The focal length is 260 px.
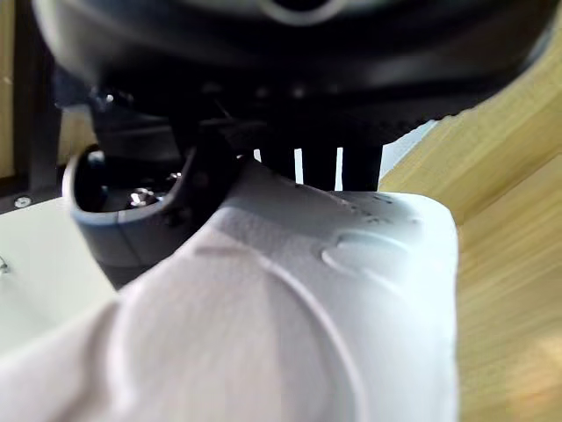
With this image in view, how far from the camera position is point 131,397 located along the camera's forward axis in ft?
0.13

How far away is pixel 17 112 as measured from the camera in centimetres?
22.3

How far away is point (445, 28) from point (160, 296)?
64 mm

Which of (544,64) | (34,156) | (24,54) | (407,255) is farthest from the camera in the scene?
(34,156)

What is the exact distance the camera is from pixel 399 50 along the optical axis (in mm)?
40

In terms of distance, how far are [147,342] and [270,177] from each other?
4.9 centimetres

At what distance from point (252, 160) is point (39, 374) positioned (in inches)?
2.48

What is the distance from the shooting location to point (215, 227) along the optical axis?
60 mm

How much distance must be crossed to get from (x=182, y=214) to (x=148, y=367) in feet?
0.09

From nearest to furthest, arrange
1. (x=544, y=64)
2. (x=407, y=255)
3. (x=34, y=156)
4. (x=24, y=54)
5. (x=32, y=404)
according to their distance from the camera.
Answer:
(x=32, y=404)
(x=407, y=255)
(x=544, y=64)
(x=24, y=54)
(x=34, y=156)

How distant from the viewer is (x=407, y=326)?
48 millimetres

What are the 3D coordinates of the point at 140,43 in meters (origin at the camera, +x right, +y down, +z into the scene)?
(-0.022, -0.025, 0.039)

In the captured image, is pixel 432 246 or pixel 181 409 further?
pixel 432 246

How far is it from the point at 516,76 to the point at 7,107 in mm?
326

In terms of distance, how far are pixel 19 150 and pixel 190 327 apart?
0.32 metres

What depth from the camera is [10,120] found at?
224mm

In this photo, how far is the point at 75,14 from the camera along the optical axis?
38 mm

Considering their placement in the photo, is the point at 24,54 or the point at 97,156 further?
the point at 24,54

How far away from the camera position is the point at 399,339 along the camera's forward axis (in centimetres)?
4.5

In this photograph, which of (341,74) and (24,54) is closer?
(341,74)

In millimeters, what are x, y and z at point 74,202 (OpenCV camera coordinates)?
(-41, -2, 51)

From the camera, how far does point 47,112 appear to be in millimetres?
238

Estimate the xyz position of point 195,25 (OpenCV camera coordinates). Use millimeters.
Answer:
(-13, -26, 37)
